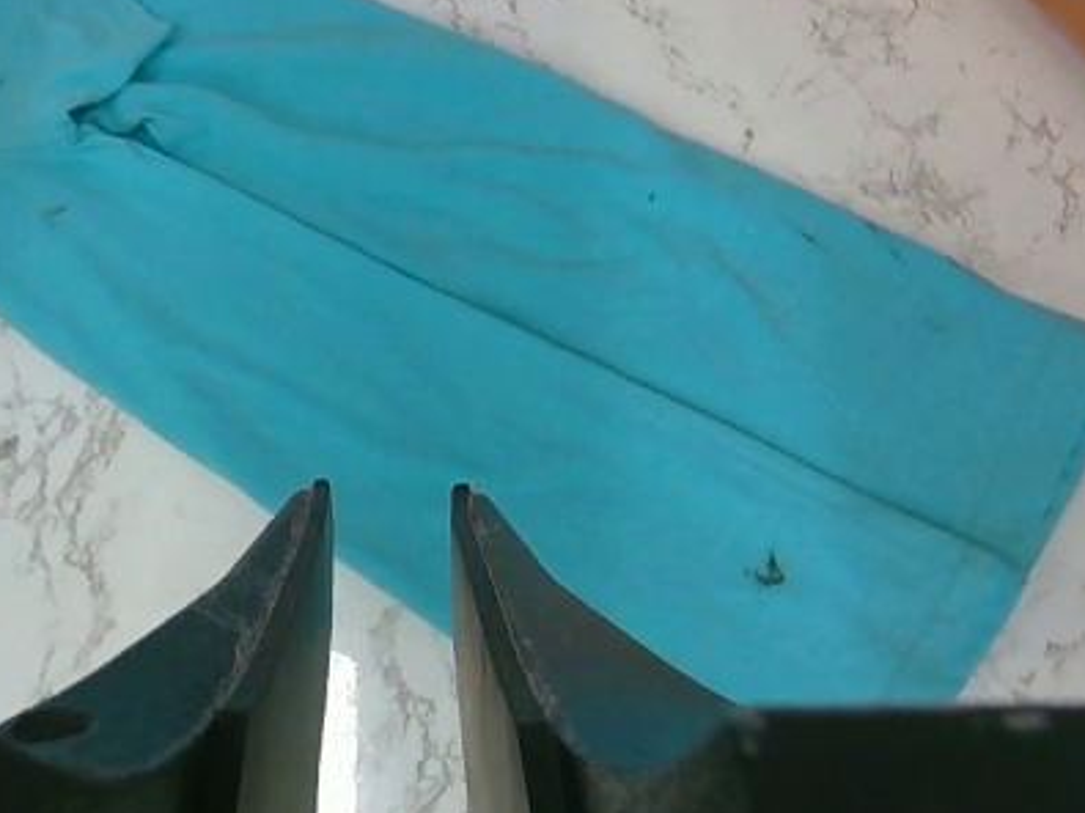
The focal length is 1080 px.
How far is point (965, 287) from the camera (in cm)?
37.0
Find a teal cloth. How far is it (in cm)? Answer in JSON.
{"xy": [330, 234], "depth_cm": 43.6}
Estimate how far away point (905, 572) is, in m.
0.353
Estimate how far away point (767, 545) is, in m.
0.367
